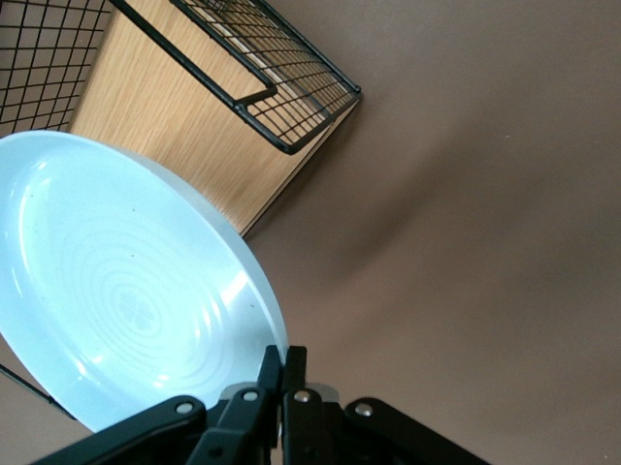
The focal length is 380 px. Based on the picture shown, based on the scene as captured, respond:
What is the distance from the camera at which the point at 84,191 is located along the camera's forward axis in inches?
6.34

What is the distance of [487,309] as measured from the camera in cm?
45.1

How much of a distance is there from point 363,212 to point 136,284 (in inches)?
11.75

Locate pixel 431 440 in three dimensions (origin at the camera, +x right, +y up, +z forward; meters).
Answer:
(0.030, -0.053, 0.096)

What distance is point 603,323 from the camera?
423 mm

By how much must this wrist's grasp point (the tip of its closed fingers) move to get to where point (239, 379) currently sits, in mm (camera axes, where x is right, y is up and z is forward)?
(-24, -9, 14)

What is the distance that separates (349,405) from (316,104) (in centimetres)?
19.2

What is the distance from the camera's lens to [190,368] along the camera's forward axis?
0.629ft

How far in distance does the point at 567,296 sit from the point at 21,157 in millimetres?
497

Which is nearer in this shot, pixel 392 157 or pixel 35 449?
pixel 392 157

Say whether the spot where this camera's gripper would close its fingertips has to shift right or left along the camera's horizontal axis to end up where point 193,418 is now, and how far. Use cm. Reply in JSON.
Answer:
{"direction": "left", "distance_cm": 2.3}

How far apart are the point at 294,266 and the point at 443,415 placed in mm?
313

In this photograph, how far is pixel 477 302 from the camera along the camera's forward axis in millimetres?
451

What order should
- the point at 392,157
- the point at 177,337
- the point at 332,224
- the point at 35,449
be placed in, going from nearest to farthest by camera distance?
the point at 177,337
the point at 392,157
the point at 332,224
the point at 35,449

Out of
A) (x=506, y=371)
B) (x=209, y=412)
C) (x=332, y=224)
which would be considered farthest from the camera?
(x=506, y=371)

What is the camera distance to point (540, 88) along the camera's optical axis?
34.1 cm

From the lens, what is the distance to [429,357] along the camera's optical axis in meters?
0.505

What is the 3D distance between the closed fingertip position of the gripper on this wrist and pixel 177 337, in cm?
6.2

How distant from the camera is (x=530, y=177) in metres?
0.376

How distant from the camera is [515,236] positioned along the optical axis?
405 millimetres

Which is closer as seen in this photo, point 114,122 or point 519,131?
point 114,122

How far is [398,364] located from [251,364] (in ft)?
1.318

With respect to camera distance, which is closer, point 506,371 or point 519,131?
point 519,131

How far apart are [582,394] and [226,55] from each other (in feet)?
1.838

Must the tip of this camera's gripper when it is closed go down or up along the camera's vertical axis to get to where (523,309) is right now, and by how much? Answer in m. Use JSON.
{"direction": "down", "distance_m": 0.029}

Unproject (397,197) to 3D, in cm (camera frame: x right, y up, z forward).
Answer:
(9.4, 4.1, 41.9)

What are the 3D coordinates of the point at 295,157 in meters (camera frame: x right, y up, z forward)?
(-0.012, 0.053, 0.262)
